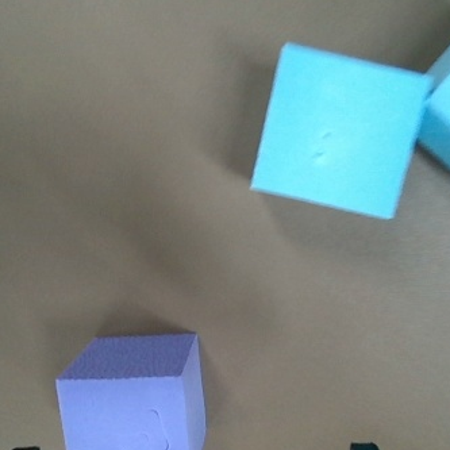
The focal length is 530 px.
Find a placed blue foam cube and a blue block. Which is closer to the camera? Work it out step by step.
Placed blue foam cube: pixel (133, 410), depth ~ 23.7 cm
Blue block: pixel (345, 114), depth ~ 21.0 cm
Comparison: 21.0 < 23.7
Closer: blue block
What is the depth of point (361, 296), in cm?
28.3
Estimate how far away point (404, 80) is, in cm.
20.7
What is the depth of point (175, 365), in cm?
24.6
